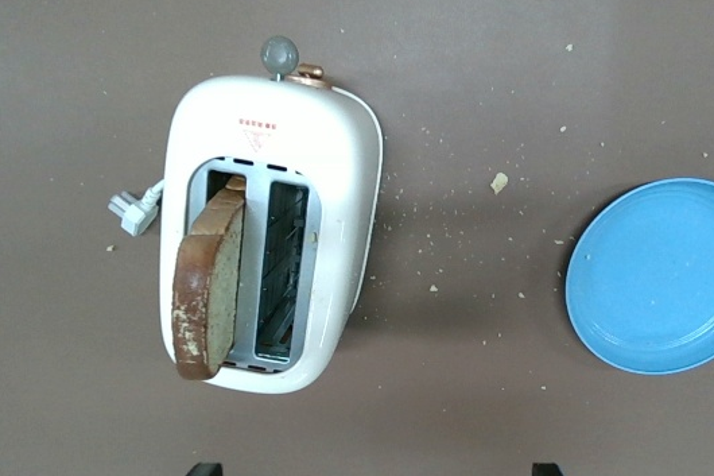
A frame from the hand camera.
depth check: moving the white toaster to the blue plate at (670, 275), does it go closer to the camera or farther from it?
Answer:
farther
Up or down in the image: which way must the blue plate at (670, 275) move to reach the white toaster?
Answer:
up
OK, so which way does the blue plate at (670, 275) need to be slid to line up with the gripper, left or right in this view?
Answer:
left
